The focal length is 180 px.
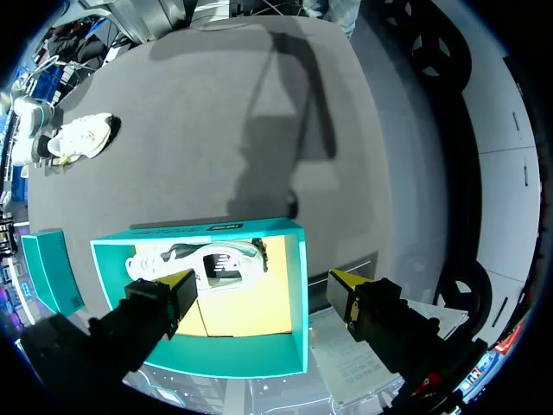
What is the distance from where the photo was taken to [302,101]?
14.01 inches

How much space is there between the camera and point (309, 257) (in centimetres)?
37.3

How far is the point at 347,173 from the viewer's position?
0.371m

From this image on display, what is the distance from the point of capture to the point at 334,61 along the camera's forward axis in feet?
1.165

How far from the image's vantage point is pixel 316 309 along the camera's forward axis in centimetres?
38.0

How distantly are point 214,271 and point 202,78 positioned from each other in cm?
43.0

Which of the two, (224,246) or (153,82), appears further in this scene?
(153,82)

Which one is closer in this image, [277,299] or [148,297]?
[148,297]

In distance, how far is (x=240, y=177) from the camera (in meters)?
0.355

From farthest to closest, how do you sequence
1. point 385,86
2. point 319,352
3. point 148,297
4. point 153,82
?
point 385,86
point 153,82
point 319,352
point 148,297

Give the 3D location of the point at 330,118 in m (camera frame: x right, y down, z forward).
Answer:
(0.135, -0.200, 0.362)

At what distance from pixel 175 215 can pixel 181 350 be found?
329mm

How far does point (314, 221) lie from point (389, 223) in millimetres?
207

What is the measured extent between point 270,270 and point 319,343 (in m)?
0.182

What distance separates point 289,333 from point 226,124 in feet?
1.642

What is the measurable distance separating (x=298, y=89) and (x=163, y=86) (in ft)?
1.103

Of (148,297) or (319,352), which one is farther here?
(319,352)

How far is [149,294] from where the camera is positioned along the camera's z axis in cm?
6.2

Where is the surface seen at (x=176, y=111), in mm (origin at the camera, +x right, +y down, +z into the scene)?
(-214, -216, 337)

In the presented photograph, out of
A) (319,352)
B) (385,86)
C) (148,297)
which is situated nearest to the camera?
(148,297)

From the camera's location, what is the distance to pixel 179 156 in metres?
0.344

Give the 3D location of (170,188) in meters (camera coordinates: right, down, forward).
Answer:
(-0.211, -0.040, 0.346)

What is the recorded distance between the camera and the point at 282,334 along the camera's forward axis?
368mm
